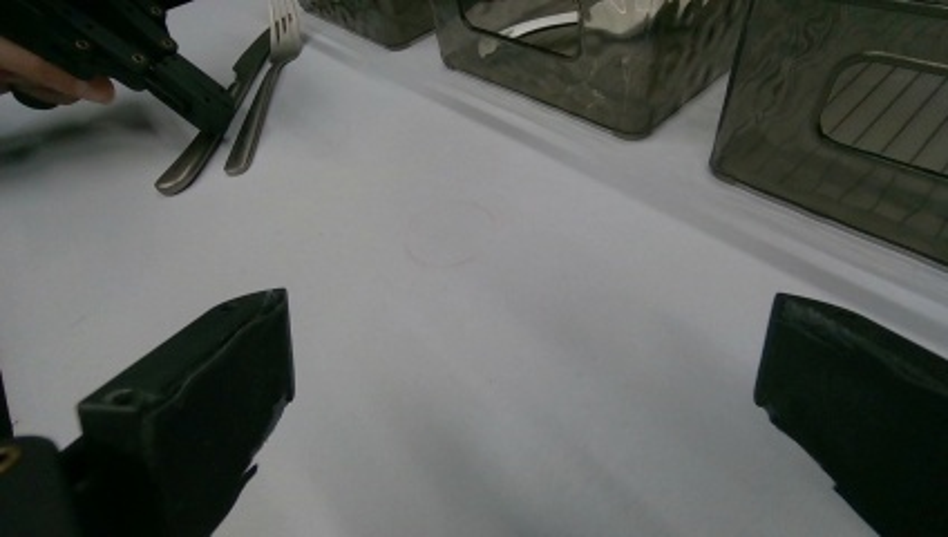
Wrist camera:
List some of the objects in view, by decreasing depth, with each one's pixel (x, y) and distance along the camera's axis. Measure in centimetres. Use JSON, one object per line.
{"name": "silver fork", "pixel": [242, 148], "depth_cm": 27.8}
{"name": "gray transparent plastic bin", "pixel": [837, 110], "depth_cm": 21.7}
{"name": "gray transparent plastic bin", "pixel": [622, 66], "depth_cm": 20.8}

